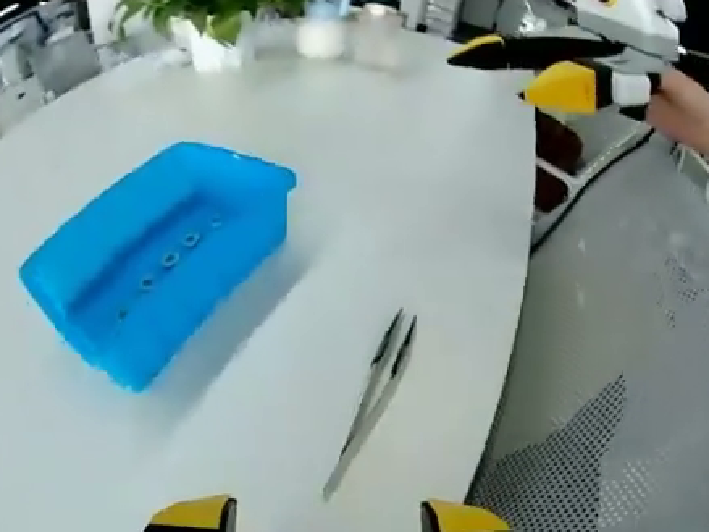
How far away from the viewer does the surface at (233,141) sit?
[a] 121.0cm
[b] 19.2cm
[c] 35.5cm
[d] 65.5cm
c
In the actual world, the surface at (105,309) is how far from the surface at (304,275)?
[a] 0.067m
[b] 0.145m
b
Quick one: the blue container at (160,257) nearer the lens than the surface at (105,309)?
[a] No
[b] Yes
a
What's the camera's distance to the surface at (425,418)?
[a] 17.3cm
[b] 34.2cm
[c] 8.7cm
a
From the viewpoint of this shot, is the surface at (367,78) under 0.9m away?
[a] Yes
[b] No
a
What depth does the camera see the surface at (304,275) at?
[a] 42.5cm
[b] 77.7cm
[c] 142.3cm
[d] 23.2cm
d
